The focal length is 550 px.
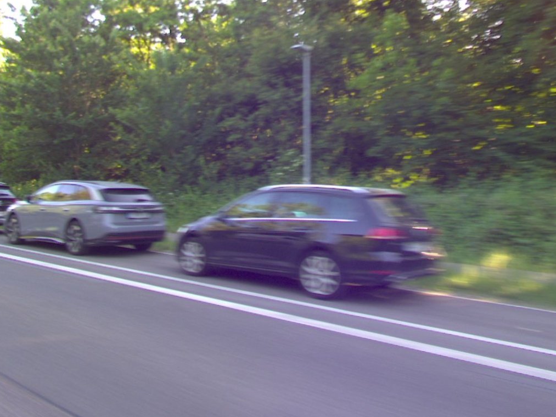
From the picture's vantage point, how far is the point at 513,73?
57.4ft

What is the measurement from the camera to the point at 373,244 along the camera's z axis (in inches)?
265

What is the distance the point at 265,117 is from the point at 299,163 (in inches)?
82.1

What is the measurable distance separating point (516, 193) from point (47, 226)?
11.6 metres

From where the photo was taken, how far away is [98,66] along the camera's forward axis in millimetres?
26305

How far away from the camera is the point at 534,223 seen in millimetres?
11842

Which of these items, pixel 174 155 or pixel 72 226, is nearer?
pixel 72 226

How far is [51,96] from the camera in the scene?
74.9ft

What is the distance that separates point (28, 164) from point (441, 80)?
26332mm

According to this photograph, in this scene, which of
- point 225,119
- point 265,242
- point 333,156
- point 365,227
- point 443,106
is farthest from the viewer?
point 225,119

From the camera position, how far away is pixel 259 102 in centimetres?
1928

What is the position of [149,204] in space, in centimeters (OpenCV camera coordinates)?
(-271, -9, 1156)

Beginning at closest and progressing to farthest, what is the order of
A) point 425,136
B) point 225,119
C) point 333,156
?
1. point 425,136
2. point 333,156
3. point 225,119

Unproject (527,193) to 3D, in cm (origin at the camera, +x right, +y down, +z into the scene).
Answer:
(571, -33, 1250)

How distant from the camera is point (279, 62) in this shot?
19495mm

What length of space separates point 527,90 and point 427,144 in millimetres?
4463

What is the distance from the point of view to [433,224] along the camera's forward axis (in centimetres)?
732

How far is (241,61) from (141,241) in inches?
536

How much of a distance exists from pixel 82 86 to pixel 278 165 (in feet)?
36.7

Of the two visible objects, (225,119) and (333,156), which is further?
(225,119)

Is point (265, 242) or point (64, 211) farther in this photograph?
point (64, 211)

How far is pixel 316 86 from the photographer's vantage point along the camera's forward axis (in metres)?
19.0

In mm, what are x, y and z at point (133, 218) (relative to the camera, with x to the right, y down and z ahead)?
(-2937, 179, 11244)
